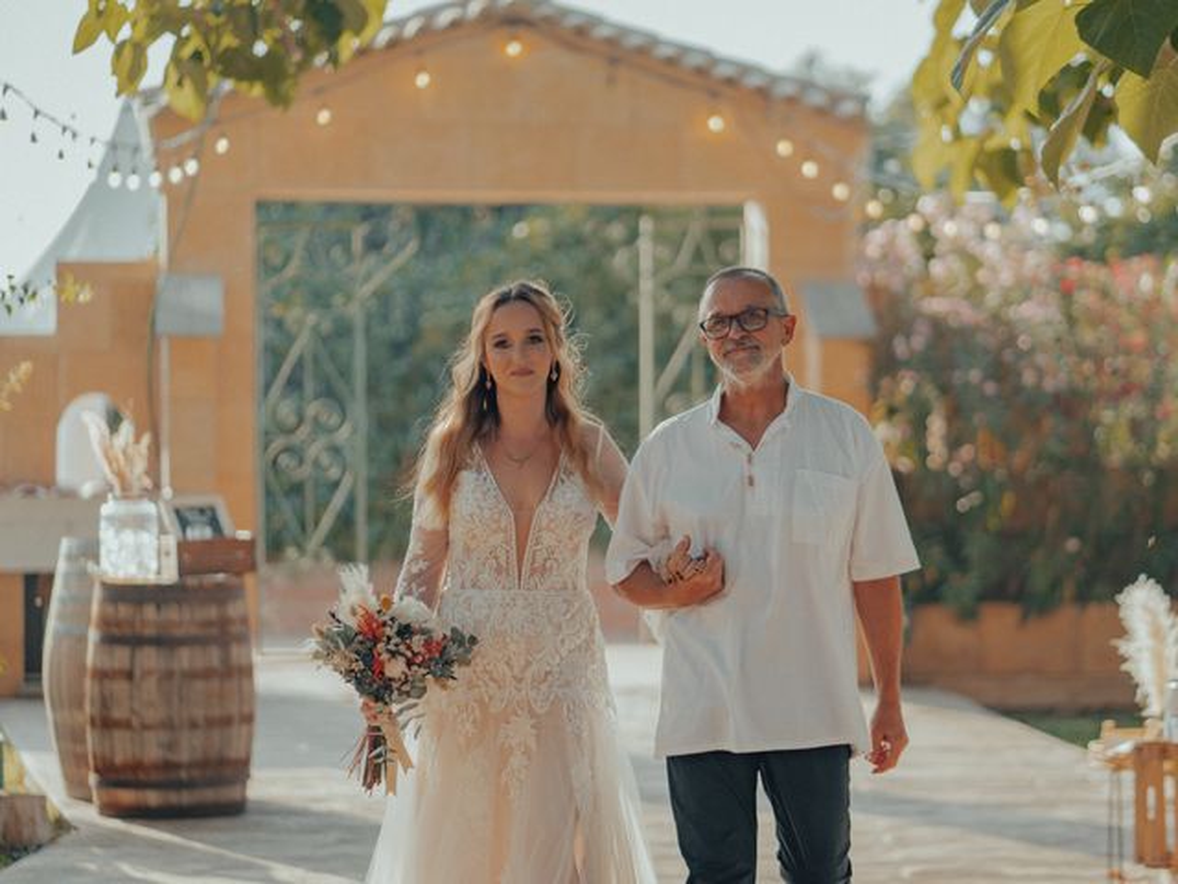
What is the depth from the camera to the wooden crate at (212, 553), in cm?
861.7
